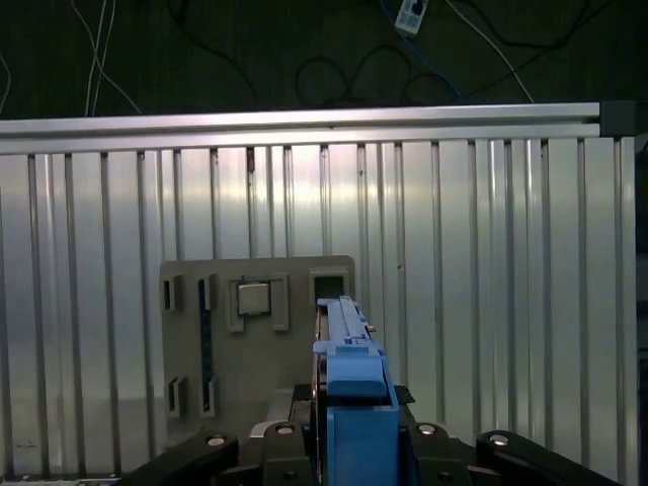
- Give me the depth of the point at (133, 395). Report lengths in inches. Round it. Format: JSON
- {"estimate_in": 17}
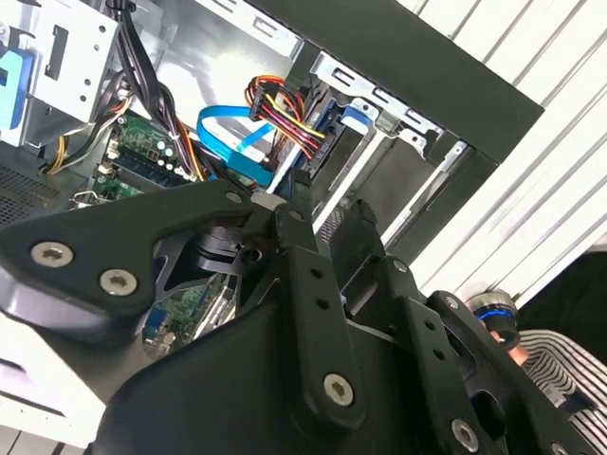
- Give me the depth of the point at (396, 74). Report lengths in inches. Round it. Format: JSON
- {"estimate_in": 8}
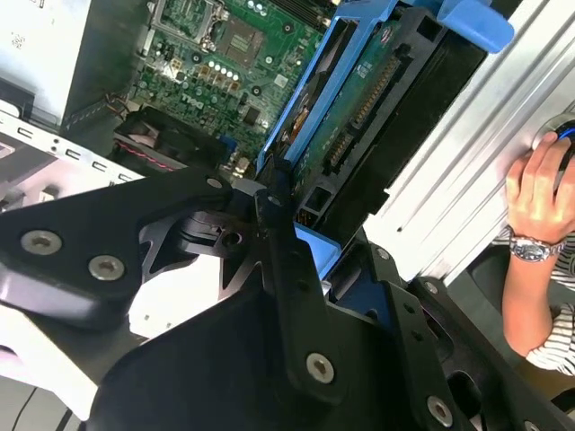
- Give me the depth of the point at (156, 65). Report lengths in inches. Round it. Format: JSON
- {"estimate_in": 16}
